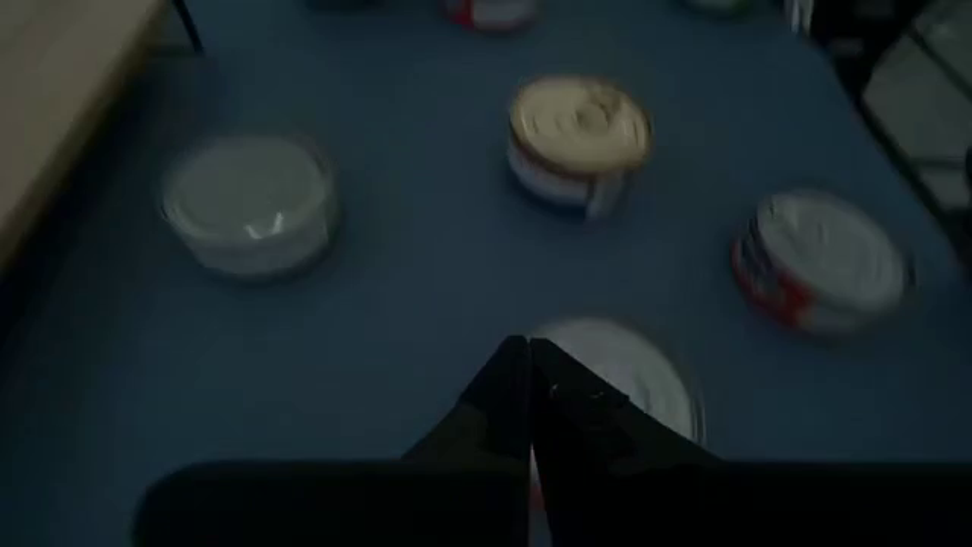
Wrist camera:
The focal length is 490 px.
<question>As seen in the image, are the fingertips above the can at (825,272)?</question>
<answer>No.</answer>
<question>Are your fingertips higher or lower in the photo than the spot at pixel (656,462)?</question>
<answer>In the photo, the fingertips appear higher than the spot at pixel (656,462).</answer>
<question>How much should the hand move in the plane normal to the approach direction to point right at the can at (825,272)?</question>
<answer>Move the gripper 16.6 cm to the right and 2.9 cm down.</answer>
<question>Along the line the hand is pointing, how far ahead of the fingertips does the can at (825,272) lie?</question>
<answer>Estimated 14.7 cm.</answer>
